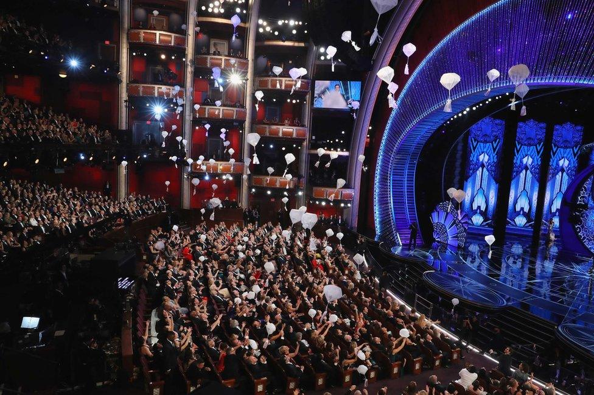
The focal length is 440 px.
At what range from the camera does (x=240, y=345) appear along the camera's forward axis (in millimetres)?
9578

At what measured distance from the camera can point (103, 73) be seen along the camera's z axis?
78.0ft

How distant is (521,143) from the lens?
25094 mm

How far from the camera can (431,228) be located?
22188 millimetres

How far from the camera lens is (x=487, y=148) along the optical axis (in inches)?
1013

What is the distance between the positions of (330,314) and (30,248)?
29.0 feet

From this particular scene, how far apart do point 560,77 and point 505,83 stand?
2171 millimetres

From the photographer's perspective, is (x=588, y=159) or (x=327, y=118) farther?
(x=327, y=118)

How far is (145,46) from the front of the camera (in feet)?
84.1

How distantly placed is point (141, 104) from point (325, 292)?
20385 millimetres

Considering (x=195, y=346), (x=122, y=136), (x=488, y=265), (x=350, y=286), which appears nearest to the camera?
(x=195, y=346)

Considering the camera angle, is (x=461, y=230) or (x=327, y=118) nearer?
(x=461, y=230)

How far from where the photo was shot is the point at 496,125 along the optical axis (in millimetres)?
25016

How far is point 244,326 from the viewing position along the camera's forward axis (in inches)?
429

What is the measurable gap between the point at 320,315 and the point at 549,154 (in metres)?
15.8

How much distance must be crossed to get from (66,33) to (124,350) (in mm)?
22367

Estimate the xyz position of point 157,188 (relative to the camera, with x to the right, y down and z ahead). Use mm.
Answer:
(-8915, -546, 28047)

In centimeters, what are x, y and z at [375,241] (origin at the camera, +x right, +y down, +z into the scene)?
(394, 219, 2188)

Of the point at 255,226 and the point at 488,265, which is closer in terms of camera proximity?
the point at 488,265

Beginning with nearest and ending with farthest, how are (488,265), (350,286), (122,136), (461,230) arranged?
(350,286)
(488,265)
(461,230)
(122,136)

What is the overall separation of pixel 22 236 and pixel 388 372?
37.4ft

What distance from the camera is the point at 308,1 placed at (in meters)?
14.8

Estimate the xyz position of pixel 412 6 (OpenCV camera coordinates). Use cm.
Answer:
(498, -821, 1880)
